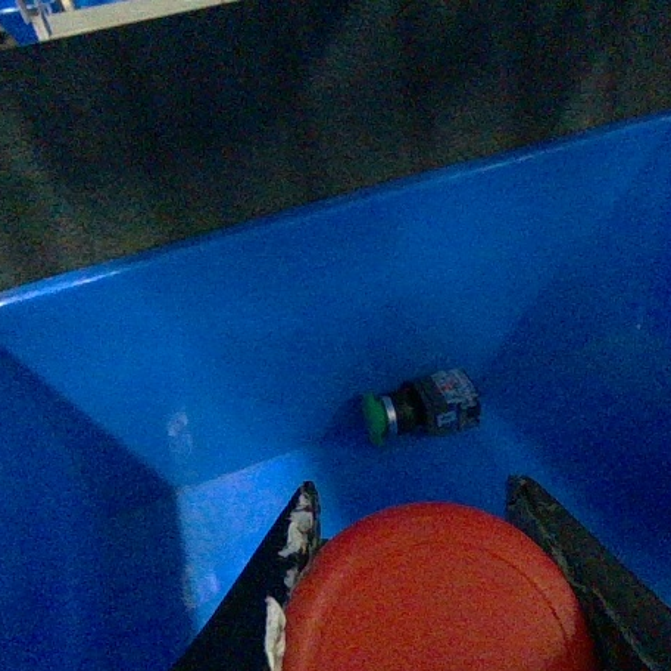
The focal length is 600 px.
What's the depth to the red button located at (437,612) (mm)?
69 mm.
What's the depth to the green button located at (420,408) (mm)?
388 mm.
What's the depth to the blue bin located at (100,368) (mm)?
323 mm.
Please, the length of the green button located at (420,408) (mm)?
74 mm.
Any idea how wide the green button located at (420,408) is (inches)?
1.5 in.
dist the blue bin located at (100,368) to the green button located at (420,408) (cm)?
19.2 cm.
